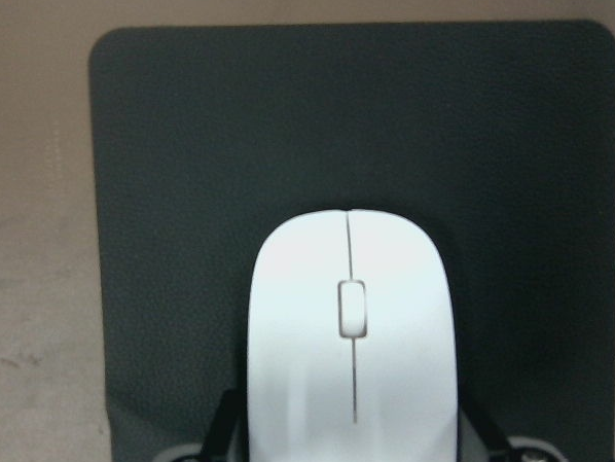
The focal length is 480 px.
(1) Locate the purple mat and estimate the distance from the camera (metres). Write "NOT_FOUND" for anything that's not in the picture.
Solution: NOT_FOUND
(2) Point to a white mouse. Write "NOT_FOUND" for anything that's not in the picture.
Solution: (351, 352)
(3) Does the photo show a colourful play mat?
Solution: No
(4) Where in the image do you see the black mat, and how far from the camera (in metres)? Write "NOT_FOUND" for anything that's not in the picture.
Solution: (184, 146), 0.149 m
